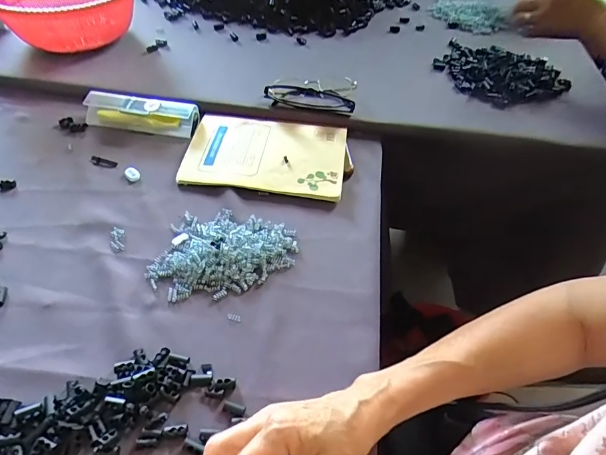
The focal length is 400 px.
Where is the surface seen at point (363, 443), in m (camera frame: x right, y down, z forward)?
(0.042, 0.148, 0.275)

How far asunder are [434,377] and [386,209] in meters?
0.489

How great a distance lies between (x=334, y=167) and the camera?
0.519m

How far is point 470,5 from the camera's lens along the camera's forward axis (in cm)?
87.4

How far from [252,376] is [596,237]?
0.637 m

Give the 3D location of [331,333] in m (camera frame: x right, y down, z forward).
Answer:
(0.028, 0.104, 0.390)

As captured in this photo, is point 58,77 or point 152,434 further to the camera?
point 58,77

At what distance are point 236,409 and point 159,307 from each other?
13.1 cm

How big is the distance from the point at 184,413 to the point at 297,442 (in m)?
0.122

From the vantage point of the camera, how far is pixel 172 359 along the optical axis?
35.8 centimetres

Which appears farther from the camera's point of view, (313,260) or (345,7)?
(345,7)

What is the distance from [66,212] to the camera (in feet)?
1.546

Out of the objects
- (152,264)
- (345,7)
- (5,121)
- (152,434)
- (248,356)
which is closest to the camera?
(152,434)

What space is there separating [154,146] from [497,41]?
0.652m

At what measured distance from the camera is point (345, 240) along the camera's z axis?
0.465m

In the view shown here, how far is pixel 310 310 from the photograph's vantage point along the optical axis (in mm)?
402

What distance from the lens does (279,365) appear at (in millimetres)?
368

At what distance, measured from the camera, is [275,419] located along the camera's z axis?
26.8cm

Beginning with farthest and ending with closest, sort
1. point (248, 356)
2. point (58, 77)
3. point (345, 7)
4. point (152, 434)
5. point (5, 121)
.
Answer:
point (345, 7) → point (58, 77) → point (5, 121) → point (248, 356) → point (152, 434)

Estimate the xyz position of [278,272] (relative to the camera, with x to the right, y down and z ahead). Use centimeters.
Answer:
(-2.6, 4.8, 42.8)

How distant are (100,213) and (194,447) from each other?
285mm

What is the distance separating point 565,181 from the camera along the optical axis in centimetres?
58.6

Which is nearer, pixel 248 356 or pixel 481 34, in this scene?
pixel 248 356
